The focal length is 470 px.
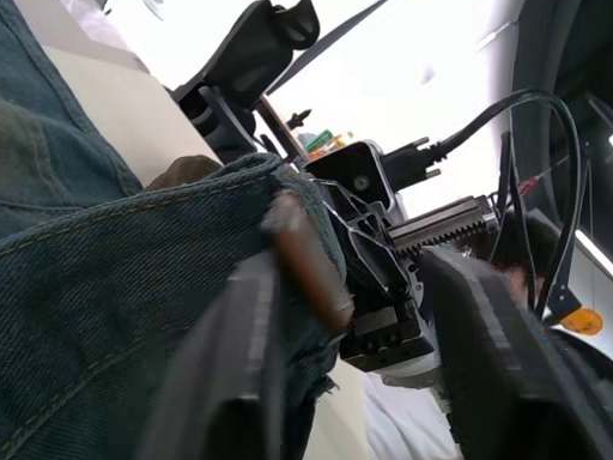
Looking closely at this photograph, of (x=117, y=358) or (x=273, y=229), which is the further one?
(x=117, y=358)

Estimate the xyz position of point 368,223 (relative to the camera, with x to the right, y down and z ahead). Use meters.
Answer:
(0.024, -0.003, 0.187)

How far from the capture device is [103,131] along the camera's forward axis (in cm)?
33.7

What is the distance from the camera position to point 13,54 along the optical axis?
0.283m

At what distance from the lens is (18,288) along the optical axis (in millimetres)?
106

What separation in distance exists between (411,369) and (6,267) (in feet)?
0.551

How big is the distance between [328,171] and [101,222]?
0.164 meters

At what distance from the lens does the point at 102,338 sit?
0.376 ft

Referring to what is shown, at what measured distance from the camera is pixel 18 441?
0.111 metres

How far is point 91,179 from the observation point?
0.872 feet

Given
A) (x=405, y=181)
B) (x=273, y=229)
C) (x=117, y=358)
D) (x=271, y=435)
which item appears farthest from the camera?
(x=405, y=181)

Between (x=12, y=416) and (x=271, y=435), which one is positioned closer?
(x=271, y=435)

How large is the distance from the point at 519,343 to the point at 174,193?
0.077 meters

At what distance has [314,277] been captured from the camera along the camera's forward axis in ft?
0.307

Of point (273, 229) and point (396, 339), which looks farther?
point (396, 339)

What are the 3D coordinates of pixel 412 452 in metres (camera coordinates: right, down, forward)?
(0.199, 0.416, 0.873)

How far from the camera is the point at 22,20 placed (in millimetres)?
320

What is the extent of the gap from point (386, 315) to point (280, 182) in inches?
3.99

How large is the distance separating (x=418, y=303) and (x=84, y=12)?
1.543 feet

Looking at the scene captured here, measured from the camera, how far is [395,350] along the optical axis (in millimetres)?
193

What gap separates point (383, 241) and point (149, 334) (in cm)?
11.1

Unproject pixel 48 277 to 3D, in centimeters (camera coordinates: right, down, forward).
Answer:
(-5.7, 1.0, 10.5)

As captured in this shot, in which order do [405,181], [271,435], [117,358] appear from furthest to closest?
[405,181] → [117,358] → [271,435]
